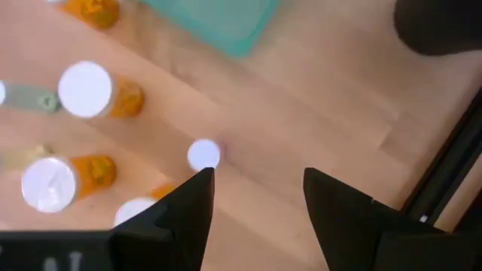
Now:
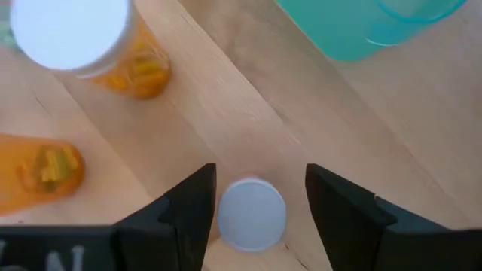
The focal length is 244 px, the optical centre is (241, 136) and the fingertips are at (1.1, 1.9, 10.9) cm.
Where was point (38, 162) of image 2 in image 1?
[89, 167]
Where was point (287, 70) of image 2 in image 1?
[211, 72]
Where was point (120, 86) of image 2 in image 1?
[118, 114]
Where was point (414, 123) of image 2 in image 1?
[300, 80]
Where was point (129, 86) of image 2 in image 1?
[121, 112]
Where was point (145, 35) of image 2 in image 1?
[121, 82]
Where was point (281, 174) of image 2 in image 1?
[229, 137]
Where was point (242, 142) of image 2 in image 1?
[199, 123]
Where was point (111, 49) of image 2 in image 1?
[110, 98]
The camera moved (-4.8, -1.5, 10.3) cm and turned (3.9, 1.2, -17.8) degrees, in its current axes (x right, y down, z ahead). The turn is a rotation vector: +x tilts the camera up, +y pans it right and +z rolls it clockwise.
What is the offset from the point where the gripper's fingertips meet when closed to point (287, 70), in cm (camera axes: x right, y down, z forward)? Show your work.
Match in image 1: (211, 72)
Lens distortion: small
Without the rotation = (211, 72) rotated by (-3.9, -1.2, 17.8) degrees = (225, 82)
Parallax in x = 225 - 287 = -62 px
Pixels from centre = 225 - 241 = -16 px
Depth = (focal length * move right - pixels from centre * move ahead) / parallax = (244 * (-4.8) - (-16) * 10.3) / (-62) = (-1171.2 - (-164.8)) / (-62) = -1006.4 / (-62) = 16.2 cm
Right of the camera = (x - centre x) * depth / focal length = (287 - 241) * 16.2 / 244 = 3.1 cm
Down from the camera = (y - centre y) * depth / focal length = (70 - 136) * 16.2 / 244 = -4.4 cm
From the fingertips = (right, down, depth) - fingertips = (3.1, -4.4, 16.2) - (1.1, 1.9, 10.9) = (2.0, -6.3, 5.3) cm
Would closing now pinch that exact spot? no
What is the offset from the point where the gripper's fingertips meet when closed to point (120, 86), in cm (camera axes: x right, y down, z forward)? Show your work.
Match in image 1: (118, 114)
Lens distortion: small
Without the rotation = (118, 114) rotated by (-3.9, -1.2, 17.8) degrees = (123, 93)
Parallax in y = 93 - 86 = 7 px, too small to triangulate
Estimated depth ~ 12.4 cm
Right of the camera = (x - centre x) * depth / focal length = (120 - 241) * 12.4 / 244 = -6.1 cm
Down from the camera = (y - centre y) * depth / focal length = (86 - 136) * 12.4 / 244 = -2.5 cm
From the fingertips = (right, down, depth) - fingertips = (-6.1, -2.5, 12.4) - (1.1, 1.9, 10.9) = (-7.2, -4.4, 1.5) cm
Would closing now pinch that exact spot? no
